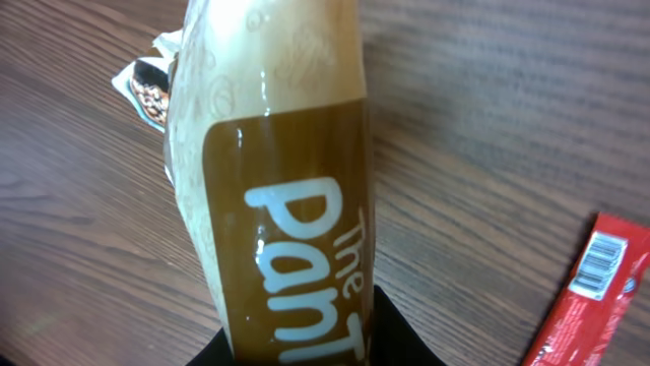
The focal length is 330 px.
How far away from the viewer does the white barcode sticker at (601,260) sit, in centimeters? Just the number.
16.3
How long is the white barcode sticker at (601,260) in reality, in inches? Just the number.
1.3
